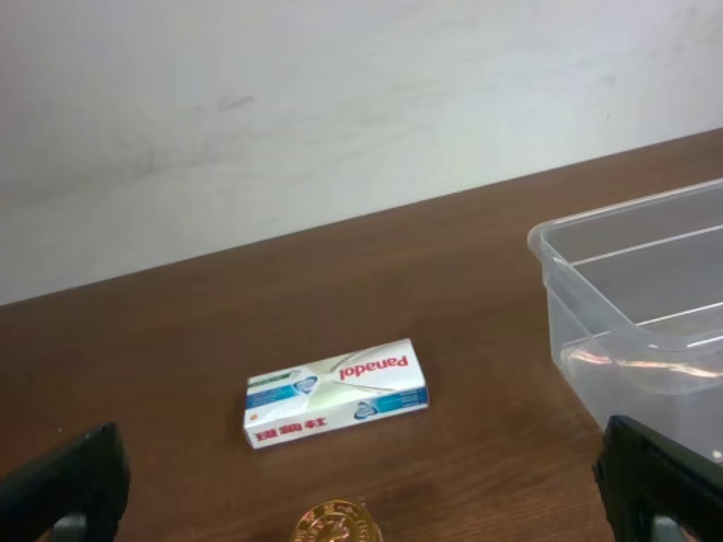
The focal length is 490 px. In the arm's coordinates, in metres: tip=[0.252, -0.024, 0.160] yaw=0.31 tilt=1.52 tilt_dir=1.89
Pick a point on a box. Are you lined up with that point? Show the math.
Box: pixel (347, 390)
Going straight down, the gripper lands: below the image
Offset right in the image ≈ -0.041 m
Offset up in the image ≈ 0.180 m
Image right, in the arm's axes = (cos(yaw), sin(yaw)) = (cos(0.31), sin(0.31)) = (0.952, 0.305)
Image up, in the arm's axes = (-sin(yaw), cos(yaw)) = (-0.305, 0.952)
Move = offset right * image right + offset up * image up = -0.041 * (0.952, 0.305) + 0.180 * (-0.305, 0.952) = (-0.094, 0.159) m
New position = tip + move = (0.252, -0.024) + (-0.094, 0.159) = (0.158, 0.135) m
Distance to move = sqrt((-0.094)^2 + 0.159^2) = 0.185 m
Lined up (within 0.02 m)? 0.185 >= 0.02, so no
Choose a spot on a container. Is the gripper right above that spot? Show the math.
Container: pixel (695, 273)
Going straight down, the gripper lands: below the image
Offset right in the image ≈ 0.205 m
Offset up in the image ≈ 0.223 m
Image right, in the arm's axes = (cos(yaw), sin(yaw)) = (cos(0.31), sin(0.31)) = (0.952, 0.305)
Image up, in the arm's axes = (-sin(yaw), cos(yaw)) = (-0.305, 0.952)
Move = offset right * image right + offset up * image up = 0.205 * (0.952, 0.305) + 0.223 * (-0.305, 0.952) = (0.127, 0.275) m
New position = tip + move = (0.252, -0.024) + (0.127, 0.275) = (0.379, 0.251) m
Distance to move = sqrt(0.127^2 + 0.275^2) = 0.303 m
Lined up (within 0.02 m)? 0.303 >= 0.02, so no
